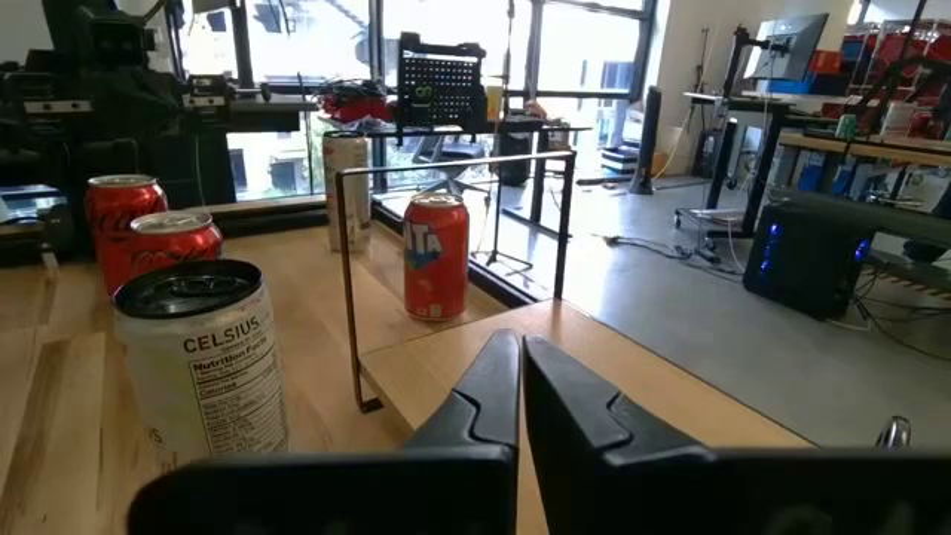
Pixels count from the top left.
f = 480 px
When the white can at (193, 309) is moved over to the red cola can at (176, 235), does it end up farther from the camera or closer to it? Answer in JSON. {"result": "farther"}
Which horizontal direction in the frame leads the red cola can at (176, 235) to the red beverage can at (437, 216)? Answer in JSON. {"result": "right"}
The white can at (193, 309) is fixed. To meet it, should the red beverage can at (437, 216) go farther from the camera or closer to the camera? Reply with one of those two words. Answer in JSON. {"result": "closer"}
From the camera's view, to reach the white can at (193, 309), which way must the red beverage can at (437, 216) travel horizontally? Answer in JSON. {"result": "left"}
